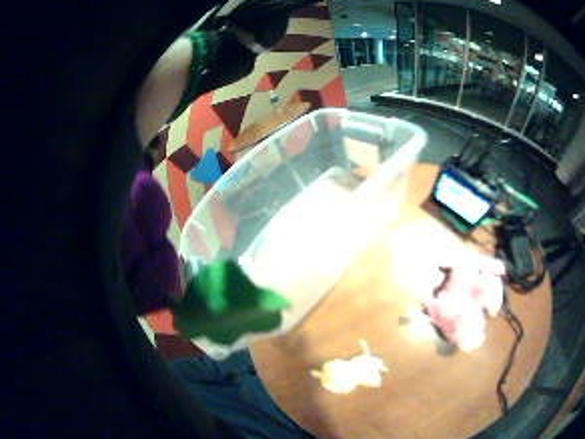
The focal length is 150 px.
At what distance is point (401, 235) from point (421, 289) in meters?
0.110

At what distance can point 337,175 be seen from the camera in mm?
336

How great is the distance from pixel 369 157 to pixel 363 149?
0.064 ft

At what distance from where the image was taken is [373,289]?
222mm

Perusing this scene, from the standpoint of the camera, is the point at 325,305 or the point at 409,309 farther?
the point at 325,305

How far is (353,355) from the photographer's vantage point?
185mm

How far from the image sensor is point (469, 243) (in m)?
0.151

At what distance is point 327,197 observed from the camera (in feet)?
1.029

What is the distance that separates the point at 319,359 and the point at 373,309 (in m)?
0.139

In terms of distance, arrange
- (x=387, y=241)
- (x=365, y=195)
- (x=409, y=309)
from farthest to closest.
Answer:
1. (x=387, y=241)
2. (x=409, y=309)
3. (x=365, y=195)

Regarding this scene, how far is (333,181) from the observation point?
1.086 feet

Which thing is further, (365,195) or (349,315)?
(349,315)

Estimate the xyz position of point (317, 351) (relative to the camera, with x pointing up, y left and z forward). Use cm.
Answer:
(-23.9, -2.6, 21.5)

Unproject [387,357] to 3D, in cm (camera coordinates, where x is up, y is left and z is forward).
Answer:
(-23.7, -13.7, 15.6)

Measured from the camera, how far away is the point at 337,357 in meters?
0.195

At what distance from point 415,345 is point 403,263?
0.507 feet

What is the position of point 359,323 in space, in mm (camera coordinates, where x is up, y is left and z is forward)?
(-181, -103, 207)

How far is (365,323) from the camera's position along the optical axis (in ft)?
0.663

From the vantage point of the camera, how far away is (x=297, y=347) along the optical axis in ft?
0.767

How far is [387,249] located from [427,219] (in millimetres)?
108

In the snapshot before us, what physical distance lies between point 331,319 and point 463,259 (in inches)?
10.88

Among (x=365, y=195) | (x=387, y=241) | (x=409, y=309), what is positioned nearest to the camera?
(x=365, y=195)
